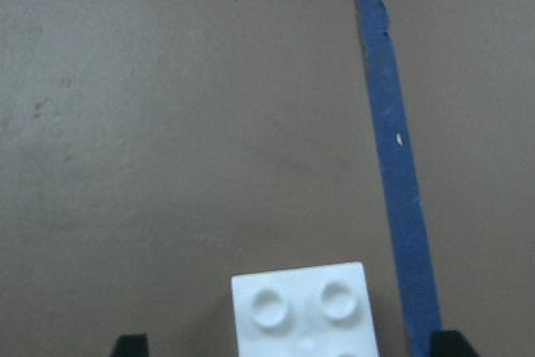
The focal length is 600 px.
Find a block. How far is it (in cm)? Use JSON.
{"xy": [307, 343], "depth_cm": 13.5}
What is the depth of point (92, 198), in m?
0.169
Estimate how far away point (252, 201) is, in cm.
16.8
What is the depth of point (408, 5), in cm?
18.8
